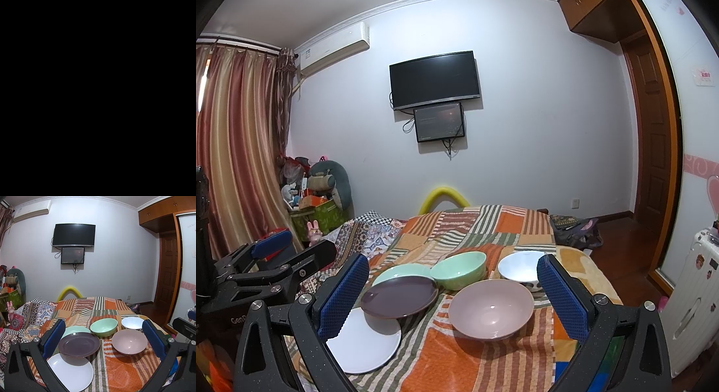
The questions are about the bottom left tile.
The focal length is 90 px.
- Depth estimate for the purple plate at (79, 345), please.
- The purple plate at (79, 345) sits about 36.9 cm away.
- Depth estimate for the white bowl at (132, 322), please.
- The white bowl at (132, 322) sits about 51.5 cm away.
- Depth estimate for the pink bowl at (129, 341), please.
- The pink bowl at (129, 341) sits about 37.8 cm away.
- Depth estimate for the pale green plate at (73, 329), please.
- The pale green plate at (73, 329) sits about 48.7 cm away.
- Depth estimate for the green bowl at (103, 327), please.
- The green bowl at (103, 327) sits about 49.9 cm away.
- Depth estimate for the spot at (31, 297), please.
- The spot at (31, 297) sits about 143.8 cm away.
